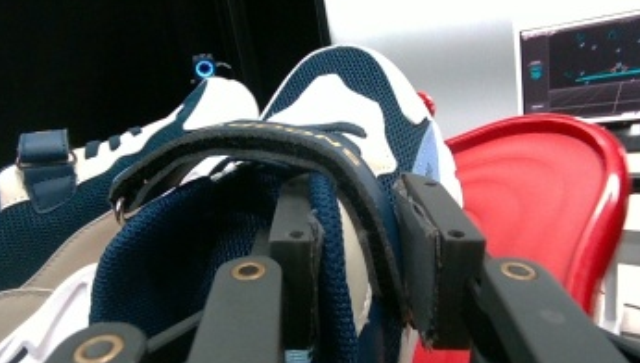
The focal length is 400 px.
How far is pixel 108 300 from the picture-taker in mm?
94

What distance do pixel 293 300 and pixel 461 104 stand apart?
1.618 meters

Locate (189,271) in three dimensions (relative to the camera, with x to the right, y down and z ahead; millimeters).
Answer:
(-37, 25, 114)

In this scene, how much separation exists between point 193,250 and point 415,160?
3.02 inches

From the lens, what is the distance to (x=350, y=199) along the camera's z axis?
9.1cm

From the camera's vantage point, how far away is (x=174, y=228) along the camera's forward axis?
104mm

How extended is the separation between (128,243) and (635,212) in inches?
72.46

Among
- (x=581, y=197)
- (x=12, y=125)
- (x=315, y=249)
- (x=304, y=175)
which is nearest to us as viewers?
(x=315, y=249)

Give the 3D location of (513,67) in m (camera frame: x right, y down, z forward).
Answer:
(0.692, -0.407, 1.427)

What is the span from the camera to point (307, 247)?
73mm

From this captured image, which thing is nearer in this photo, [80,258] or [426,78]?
[80,258]

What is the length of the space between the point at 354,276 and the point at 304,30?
54.06 inches

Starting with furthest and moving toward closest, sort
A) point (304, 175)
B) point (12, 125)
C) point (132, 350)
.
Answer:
point (12, 125)
point (304, 175)
point (132, 350)

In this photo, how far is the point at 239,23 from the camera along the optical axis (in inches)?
53.66

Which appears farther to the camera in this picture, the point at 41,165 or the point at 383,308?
the point at 41,165

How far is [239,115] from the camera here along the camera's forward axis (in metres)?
0.257

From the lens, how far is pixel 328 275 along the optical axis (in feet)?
0.276

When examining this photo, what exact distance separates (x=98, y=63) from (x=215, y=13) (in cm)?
43.5

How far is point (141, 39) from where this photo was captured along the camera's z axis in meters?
1.191

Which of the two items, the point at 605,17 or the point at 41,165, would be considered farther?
the point at 605,17

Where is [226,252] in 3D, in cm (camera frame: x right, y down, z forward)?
(-2.8, 2.1, 12.0)

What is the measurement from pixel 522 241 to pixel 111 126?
3.805 feet

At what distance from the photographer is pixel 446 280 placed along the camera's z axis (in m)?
0.075
